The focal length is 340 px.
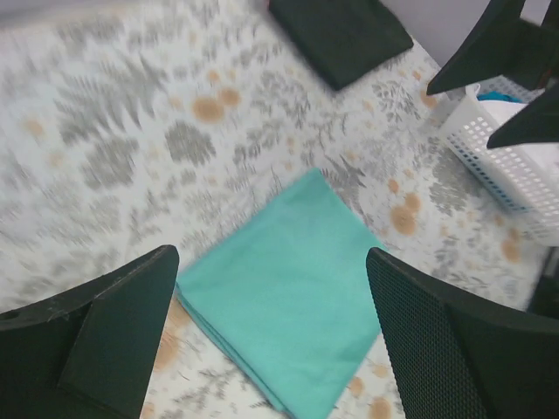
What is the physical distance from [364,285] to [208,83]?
332mm

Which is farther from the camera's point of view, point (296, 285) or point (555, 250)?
point (555, 250)

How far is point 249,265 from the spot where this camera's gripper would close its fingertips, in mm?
226

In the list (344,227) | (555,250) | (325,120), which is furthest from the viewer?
(555,250)

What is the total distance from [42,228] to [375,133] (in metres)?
0.464

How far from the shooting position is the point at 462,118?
0.539m

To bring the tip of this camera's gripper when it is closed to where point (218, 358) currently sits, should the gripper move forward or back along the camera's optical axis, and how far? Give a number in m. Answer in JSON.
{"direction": "forward", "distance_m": 0.189}

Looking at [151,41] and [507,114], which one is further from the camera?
[507,114]

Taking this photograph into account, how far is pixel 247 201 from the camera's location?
1.360ft

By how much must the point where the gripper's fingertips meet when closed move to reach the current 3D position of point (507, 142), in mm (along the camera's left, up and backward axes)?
(-179, 71, -107)

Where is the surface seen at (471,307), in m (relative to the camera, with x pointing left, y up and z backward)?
(-0.048, -0.023, -0.082)

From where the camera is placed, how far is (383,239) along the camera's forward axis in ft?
1.544

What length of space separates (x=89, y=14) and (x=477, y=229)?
0.642 meters

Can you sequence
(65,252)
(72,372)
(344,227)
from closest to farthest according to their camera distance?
(72,372)
(65,252)
(344,227)

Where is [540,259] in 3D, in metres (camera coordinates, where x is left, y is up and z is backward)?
(-0.462, -0.081, -0.584)

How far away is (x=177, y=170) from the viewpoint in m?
0.396

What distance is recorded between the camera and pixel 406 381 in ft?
0.344

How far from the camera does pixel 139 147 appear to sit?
0.388 meters

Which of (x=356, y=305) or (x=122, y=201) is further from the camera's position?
(x=356, y=305)

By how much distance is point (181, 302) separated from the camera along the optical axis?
34.0 centimetres

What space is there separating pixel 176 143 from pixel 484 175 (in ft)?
1.661

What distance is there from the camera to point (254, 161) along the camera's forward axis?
1.443ft

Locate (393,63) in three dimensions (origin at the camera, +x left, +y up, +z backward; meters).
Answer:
(-0.226, 0.279, -0.636)

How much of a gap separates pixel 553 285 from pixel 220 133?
0.588 m

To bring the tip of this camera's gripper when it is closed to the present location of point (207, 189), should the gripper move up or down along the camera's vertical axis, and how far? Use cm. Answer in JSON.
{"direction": "up", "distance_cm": 4.5}

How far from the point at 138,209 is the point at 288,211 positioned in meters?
0.171

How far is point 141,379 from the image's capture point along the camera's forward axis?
11.3 centimetres
